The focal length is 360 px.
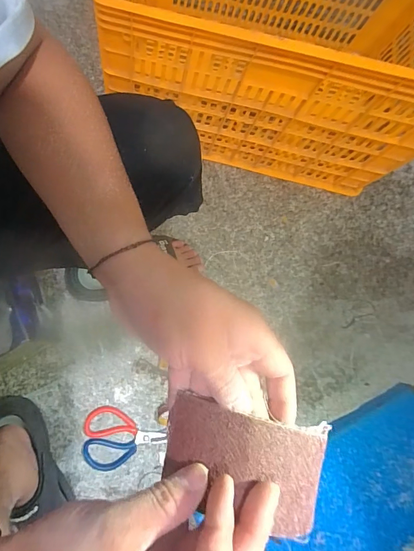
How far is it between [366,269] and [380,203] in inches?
7.03

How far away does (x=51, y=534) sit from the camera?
20.1cm

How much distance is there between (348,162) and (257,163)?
0.202 meters

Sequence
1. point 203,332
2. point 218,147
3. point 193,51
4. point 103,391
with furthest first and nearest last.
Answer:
1. point 218,147
2. point 103,391
3. point 193,51
4. point 203,332

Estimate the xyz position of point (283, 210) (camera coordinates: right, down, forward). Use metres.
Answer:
(0.177, -0.177, 0.918)

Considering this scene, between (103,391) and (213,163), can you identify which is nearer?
(103,391)

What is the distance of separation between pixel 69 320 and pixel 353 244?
0.688 m

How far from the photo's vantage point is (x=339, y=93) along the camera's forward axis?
596mm

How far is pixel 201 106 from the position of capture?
679 millimetres

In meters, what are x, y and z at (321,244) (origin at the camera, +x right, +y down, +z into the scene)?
(0.259, -0.093, 0.924)

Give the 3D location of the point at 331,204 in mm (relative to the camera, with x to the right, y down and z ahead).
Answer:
(294, -196, 942)

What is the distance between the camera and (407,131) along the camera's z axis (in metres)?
0.671

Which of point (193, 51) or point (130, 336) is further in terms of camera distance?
point (130, 336)

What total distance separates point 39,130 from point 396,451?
2.876ft

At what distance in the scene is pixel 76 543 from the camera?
19.8 centimetres

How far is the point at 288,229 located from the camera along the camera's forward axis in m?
0.912

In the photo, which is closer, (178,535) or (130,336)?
(178,535)

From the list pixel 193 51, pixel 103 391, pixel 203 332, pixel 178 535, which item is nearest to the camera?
pixel 203 332

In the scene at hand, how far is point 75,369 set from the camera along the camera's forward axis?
2.508 ft

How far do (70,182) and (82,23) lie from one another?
94.4 cm

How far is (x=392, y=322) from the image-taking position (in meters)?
0.925

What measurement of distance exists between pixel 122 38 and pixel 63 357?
2.075ft

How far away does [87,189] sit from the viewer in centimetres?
23.2
